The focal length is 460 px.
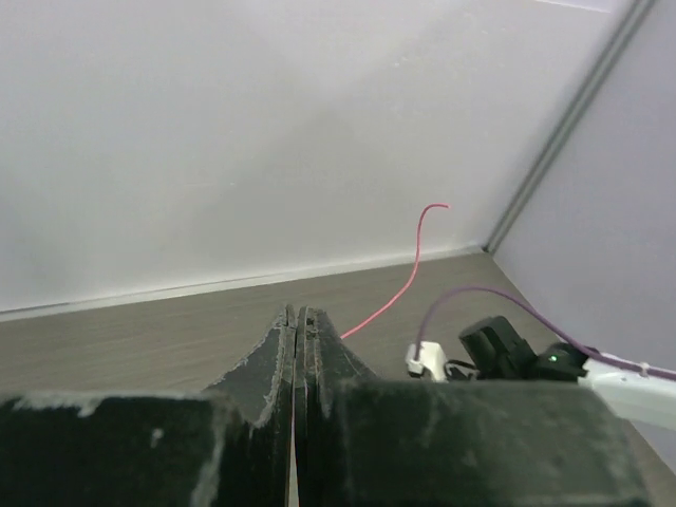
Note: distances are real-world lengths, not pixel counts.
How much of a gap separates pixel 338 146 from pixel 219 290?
0.37 m

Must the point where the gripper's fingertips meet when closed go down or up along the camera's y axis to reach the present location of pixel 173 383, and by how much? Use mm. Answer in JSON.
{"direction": "down", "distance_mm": 200}

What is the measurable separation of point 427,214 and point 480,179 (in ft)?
0.46

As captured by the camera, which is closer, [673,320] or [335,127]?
[335,127]

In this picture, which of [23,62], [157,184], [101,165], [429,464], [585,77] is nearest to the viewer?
[429,464]

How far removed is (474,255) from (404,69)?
585mm

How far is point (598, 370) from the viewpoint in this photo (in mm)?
545

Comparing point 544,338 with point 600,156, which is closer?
point 600,156

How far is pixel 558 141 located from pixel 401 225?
1.254 feet

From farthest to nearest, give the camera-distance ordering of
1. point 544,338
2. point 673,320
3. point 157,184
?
point 544,338
point 673,320
point 157,184

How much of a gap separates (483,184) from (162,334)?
2.514ft

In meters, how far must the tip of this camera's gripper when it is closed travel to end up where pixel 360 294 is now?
0.86

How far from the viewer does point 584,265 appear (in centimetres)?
101.4

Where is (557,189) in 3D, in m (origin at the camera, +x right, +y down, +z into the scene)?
(0.491, -0.144, 1.052)

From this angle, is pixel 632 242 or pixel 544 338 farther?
pixel 544 338

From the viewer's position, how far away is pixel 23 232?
698 mm

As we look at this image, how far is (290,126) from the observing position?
29.94 inches

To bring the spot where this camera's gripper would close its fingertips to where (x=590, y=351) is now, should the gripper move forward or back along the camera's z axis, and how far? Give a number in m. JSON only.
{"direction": "forward", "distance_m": 0.429}

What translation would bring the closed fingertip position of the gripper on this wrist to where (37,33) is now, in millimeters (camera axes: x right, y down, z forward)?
(-353, -287, 380)

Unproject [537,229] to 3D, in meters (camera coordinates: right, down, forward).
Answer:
(0.472, -0.057, 1.113)

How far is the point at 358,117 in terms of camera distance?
0.80 metres

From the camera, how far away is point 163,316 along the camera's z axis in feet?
2.75

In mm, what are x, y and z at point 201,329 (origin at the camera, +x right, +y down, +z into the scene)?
(-256, 141, 839)

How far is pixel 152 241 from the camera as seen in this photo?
80.8cm

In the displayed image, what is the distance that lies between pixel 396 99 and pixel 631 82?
1.508ft

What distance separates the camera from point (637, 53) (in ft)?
2.86

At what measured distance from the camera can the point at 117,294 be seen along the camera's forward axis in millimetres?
855
